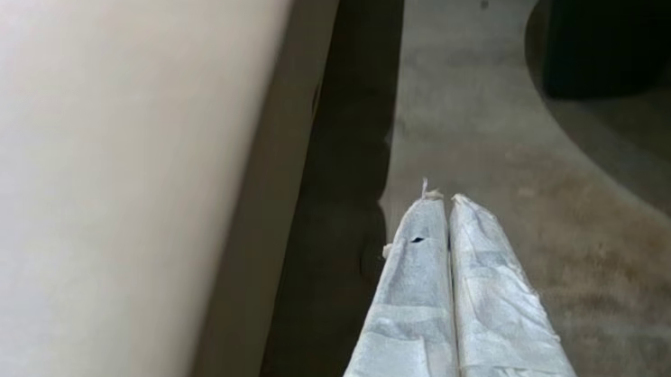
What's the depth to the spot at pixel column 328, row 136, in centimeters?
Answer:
Roughly 110.7 centimeters.
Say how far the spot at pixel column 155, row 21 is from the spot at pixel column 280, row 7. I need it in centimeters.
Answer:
Roughly 12.1 centimeters.
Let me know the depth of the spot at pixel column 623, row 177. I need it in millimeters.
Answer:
Roughly 1012 millimeters.
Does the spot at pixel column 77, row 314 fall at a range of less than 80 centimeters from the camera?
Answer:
Yes.
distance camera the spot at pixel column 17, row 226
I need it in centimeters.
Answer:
Roughly 39.5 centimeters.
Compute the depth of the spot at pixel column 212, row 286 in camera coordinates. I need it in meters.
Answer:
Roughly 0.389 meters.
